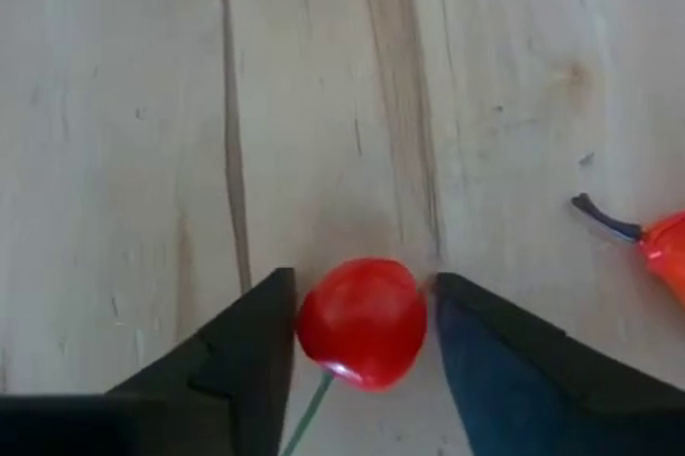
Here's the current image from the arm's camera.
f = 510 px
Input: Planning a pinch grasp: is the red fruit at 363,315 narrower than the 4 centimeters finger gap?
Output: Yes
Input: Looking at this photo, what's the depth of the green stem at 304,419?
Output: About 10.3 centimeters
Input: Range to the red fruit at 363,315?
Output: About 8.6 centimeters
